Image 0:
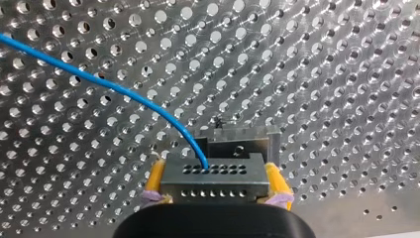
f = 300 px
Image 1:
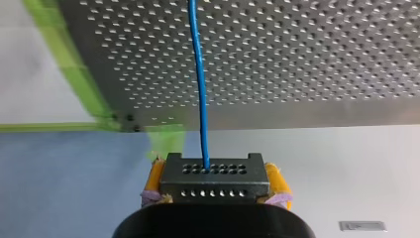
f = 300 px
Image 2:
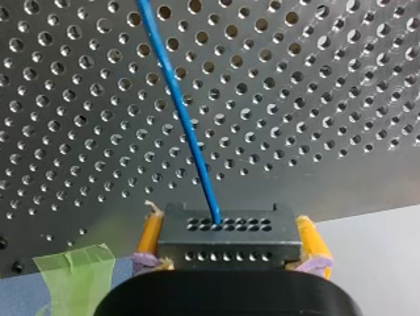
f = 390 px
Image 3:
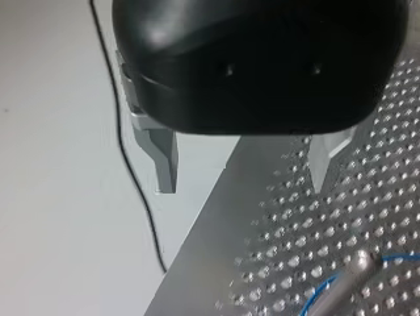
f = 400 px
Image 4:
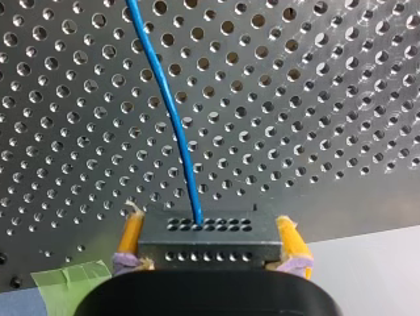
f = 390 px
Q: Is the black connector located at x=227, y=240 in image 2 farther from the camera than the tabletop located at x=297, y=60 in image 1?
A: no
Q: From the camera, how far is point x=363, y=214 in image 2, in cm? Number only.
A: 34.2
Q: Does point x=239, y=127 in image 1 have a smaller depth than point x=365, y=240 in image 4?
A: no
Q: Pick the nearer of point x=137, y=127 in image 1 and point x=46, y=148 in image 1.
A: point x=137, y=127 in image 1
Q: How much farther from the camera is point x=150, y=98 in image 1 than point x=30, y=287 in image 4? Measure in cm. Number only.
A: 10.8
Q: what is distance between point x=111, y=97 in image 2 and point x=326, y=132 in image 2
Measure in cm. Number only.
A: 16.2
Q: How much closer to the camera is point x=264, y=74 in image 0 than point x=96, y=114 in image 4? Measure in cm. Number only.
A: 4.0
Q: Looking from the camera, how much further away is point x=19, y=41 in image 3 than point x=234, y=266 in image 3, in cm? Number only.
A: 17.7
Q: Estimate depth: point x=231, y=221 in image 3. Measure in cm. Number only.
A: 35.7
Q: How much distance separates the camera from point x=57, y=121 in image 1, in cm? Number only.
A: 55.3
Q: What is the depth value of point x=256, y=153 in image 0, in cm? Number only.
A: 13.0
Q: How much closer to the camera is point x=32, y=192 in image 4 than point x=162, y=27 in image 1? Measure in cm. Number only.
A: 6.0
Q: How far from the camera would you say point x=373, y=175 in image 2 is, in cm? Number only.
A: 32.1
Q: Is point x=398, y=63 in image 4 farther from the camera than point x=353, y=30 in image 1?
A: no
